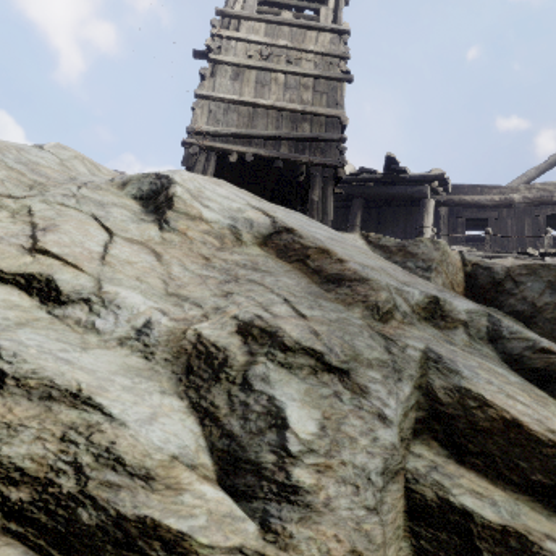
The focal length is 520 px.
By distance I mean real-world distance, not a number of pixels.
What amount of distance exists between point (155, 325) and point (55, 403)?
78 cm

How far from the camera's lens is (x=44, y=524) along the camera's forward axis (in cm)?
230

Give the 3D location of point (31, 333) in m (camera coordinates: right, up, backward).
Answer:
(-1.30, -0.29, -2.59)

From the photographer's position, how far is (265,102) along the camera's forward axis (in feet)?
40.1

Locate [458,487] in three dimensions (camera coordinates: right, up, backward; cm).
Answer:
(106, -125, -342)

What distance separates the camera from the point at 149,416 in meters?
2.57

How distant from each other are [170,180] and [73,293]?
1.54 m

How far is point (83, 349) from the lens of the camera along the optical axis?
2.74 meters

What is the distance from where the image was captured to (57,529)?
2.31m

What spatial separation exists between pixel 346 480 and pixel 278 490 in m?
0.41

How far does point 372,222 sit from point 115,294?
58.8 feet

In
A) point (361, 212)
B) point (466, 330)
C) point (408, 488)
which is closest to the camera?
point (408, 488)

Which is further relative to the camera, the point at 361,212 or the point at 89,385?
the point at 361,212

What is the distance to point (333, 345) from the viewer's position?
3175 millimetres

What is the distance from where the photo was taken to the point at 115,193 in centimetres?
422

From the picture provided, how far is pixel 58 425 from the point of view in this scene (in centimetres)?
233

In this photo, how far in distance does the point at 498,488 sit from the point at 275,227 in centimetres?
236

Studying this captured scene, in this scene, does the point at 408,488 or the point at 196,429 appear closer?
the point at 196,429

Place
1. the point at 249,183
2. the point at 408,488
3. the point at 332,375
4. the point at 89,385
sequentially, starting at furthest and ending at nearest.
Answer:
the point at 249,183 → the point at 408,488 → the point at 332,375 → the point at 89,385

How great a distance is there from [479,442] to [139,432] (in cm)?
219

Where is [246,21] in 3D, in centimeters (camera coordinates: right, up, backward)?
(-84, 657, -1277)

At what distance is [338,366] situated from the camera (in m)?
3.10

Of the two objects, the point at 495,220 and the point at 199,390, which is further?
the point at 495,220
